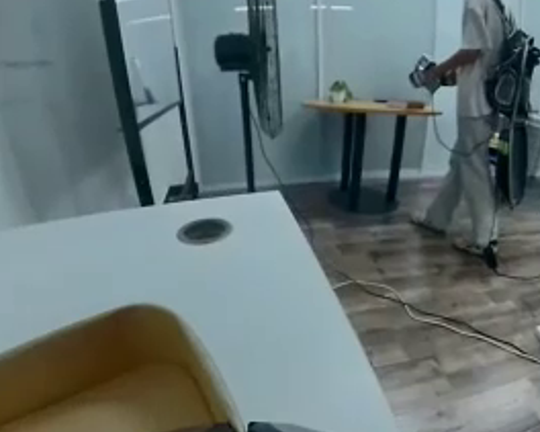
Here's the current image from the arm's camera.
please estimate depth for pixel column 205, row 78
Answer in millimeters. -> approx. 2474 millimeters
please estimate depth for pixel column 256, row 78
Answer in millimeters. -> approx. 1344 millimeters
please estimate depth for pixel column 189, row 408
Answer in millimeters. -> approx. 123 millimeters
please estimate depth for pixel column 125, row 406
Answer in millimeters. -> approx. 122 millimeters
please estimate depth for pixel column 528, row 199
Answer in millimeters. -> approx. 2647 millimeters
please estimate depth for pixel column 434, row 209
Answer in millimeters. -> approx. 1929 millimeters
